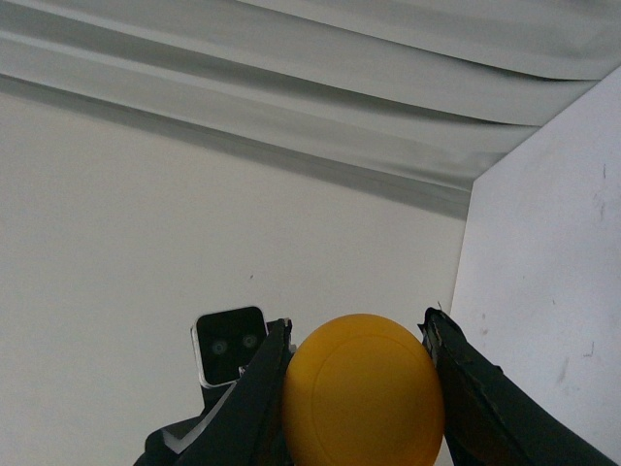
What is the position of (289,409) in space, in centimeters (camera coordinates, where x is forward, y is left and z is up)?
(7.8, 0.4, -3.5)

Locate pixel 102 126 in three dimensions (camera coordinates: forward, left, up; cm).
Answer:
(79.3, 43.2, 23.0)

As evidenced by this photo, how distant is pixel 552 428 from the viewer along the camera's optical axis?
6.2cm

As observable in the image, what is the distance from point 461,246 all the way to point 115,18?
71.1 cm

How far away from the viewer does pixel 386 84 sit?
1.773ft

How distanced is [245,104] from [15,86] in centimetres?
52.9

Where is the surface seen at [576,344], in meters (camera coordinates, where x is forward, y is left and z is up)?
(0.425, -0.295, -0.118)

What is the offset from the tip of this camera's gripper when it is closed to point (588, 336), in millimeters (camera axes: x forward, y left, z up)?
(310, -290, -83)

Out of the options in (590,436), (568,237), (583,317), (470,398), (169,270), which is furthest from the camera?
(169,270)

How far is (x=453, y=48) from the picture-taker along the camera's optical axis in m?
0.459

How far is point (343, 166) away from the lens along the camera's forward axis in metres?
0.803

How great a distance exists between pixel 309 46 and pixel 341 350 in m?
0.492

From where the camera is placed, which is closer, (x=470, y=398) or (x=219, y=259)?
(x=470, y=398)

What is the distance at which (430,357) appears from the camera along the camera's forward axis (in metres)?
0.089

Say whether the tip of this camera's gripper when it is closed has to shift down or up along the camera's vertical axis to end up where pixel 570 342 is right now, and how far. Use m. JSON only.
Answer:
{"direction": "down", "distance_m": 0.097}

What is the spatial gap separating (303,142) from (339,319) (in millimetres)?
690

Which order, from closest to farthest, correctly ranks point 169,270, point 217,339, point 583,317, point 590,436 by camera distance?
1. point 217,339
2. point 590,436
3. point 583,317
4. point 169,270

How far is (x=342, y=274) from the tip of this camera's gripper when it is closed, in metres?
0.691

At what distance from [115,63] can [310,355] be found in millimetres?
673

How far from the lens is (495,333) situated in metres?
0.598

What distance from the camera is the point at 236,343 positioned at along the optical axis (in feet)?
0.759

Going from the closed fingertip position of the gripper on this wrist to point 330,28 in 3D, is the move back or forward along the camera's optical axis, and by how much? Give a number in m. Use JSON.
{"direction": "forward", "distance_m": 0.361}

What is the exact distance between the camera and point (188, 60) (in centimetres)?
56.2

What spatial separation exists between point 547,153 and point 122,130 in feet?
2.555

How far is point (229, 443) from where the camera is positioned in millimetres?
62

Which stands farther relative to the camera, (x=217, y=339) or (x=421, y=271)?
(x=421, y=271)

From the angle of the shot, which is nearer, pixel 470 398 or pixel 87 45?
pixel 470 398
